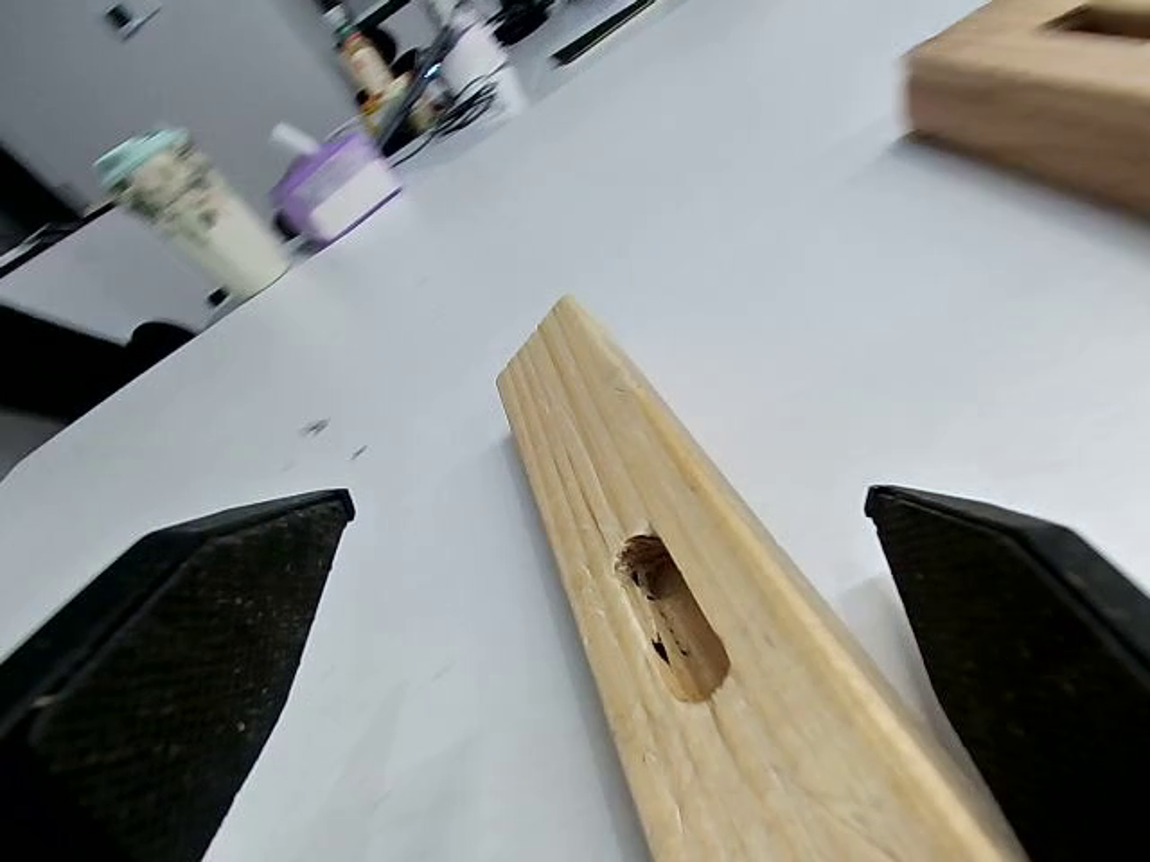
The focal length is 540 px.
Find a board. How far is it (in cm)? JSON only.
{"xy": [768, 744], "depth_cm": 7.5}
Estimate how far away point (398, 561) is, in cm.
18.1
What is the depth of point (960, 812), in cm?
6.4
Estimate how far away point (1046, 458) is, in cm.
11.0
